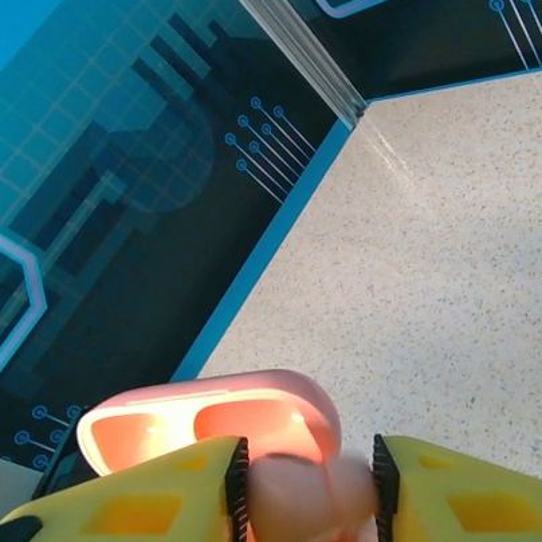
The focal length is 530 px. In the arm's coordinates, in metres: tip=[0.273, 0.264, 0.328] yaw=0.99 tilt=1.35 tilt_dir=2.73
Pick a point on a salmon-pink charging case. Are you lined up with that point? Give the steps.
Salmon-pink charging case: pixel (275, 408)
Spot straight below the gripper: (310, 462)
Error right in the image: about -0.001 m
Error up in the image: about 0.007 m
Image right, in the arm's axes = (cos(yaw), sin(yaw)) = (cos(0.99), sin(0.99)) = (0.549, 0.836)
Image up, in the arm's axes = (-sin(yaw), cos(yaw)) = (-0.836, 0.549)
Move = error right * image right + error up * image up = -0.001 * (0.549, 0.836) + 0.007 * (-0.836, 0.549) = (-0.006, 0.003) m
Target = tip + move = (0.273, 0.264) + (-0.006, 0.003) = (0.267, 0.267) m
Distance to move = sqrt((-0.006)^2 + 0.003^2) = 0.007 m
Lined up (within 0.02 m)? 0.007 < 0.02, so yes
